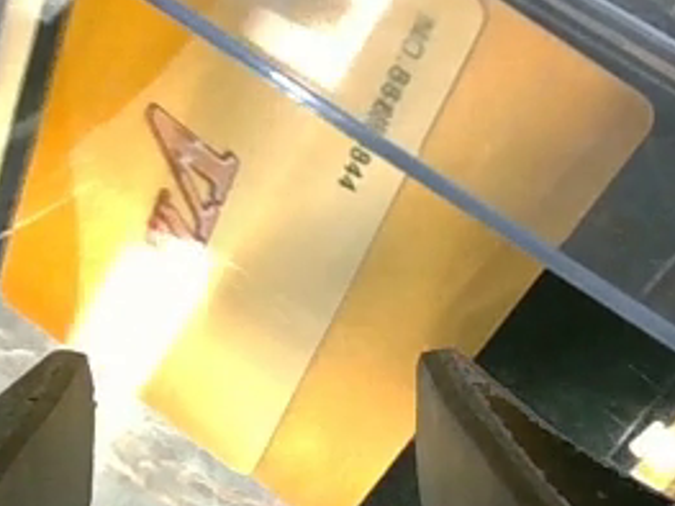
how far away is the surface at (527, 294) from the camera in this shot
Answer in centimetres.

15.2 cm

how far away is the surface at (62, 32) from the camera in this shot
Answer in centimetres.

16.1 cm

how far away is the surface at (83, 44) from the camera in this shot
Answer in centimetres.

16.0 cm

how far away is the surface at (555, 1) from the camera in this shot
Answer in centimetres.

14.1 cm

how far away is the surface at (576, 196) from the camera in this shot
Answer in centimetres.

14.4 cm

